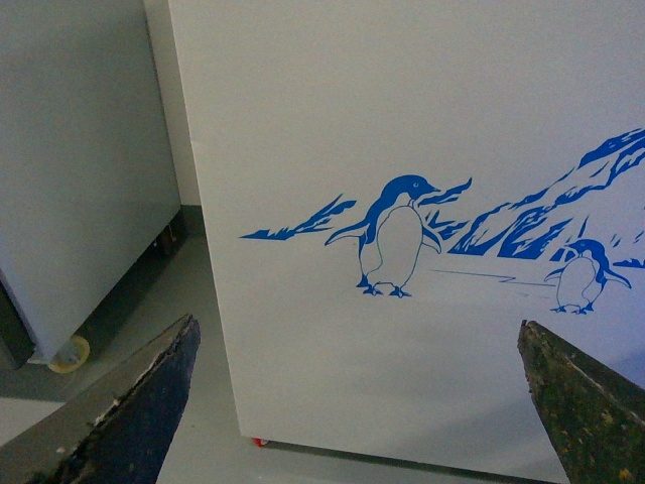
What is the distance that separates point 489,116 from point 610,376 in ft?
0.848

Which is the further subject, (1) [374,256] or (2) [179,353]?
(1) [374,256]

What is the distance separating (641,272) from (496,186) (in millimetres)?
147

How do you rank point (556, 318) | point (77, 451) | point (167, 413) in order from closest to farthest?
point (77, 451), point (167, 413), point (556, 318)

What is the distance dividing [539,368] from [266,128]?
28.3cm

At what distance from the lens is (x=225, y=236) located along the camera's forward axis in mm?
386

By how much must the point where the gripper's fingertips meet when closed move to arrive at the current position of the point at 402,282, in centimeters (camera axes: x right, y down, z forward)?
(6.6, 1.2, 27.5)

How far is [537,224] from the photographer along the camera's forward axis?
1.079 feet

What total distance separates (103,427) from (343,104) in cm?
28.5

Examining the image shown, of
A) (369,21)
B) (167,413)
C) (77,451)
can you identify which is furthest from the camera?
(369,21)

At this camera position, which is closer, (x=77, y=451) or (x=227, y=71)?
(x=77, y=451)

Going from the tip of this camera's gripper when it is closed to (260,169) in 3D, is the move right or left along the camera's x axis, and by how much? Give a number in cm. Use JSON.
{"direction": "left", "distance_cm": 6.2}

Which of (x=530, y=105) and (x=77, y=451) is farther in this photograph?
(x=530, y=105)

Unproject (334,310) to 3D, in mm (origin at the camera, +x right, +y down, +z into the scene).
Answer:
(12, 63, 406)

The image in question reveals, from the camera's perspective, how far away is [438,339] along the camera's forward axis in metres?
0.402

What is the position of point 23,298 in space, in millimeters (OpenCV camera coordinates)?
(-426, 73, 567)

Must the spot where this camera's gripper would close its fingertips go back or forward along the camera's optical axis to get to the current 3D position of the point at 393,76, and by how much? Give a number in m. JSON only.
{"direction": "forward", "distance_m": 0.191}

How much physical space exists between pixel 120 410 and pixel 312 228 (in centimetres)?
30.3

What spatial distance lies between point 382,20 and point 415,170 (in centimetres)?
11.2

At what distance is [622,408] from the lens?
7.0 cm

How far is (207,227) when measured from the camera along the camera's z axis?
38.5 cm

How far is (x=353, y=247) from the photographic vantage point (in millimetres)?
367

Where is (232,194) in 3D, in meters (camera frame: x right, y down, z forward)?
(-0.081, -0.048, 0.362)

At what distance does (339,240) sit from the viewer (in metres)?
0.366

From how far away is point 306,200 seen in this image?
0.353 metres

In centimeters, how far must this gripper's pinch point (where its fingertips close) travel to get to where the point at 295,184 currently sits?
25.8

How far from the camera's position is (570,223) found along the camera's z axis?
0.324 metres
